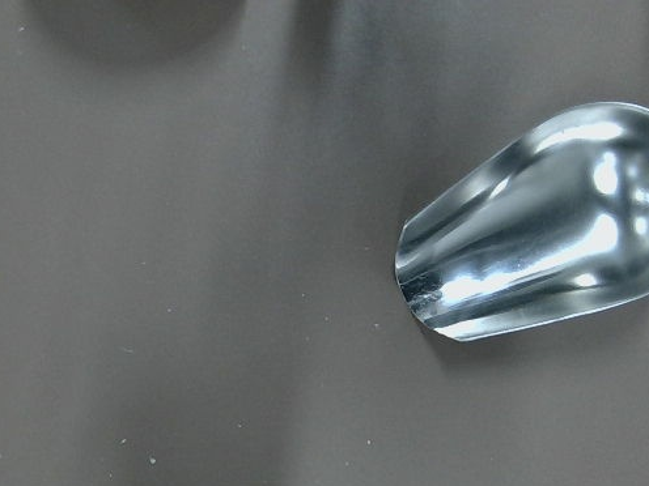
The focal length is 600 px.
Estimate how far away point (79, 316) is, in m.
0.338
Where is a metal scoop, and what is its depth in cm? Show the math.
Location: (573, 222)
Opposite edges: (521, 138), (580, 314)
Size in pixels = sqrt((580 - 521)^2 + (314 - 138)^2) = 186 px
Real size: about 9.1 cm
Distance = focal length * real size / size in pixels = 600 * 9.1 / 186 = 29.4 cm
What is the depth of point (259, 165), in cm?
33.8
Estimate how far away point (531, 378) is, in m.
0.321
